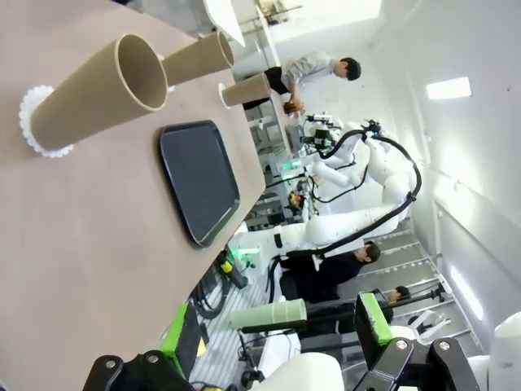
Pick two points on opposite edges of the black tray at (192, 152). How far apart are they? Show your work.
Real size ≈ 26.4 cm
Opposite edges: (182, 123), (218, 231)
Apparent size = √((218 - 182)² + (231 - 123)²) = 114 px
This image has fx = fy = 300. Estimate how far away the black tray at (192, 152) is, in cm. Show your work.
Depth = focal length · real size / apparent size = 300 · 26.4 / 114 = 69.5 cm
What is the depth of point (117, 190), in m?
0.408
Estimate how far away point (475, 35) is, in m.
1.841
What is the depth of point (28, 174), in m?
0.258
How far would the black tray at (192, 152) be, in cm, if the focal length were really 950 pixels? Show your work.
Depth = focal length · real size / apparent size = 950 · 26.4 / 114 = 220.0 cm
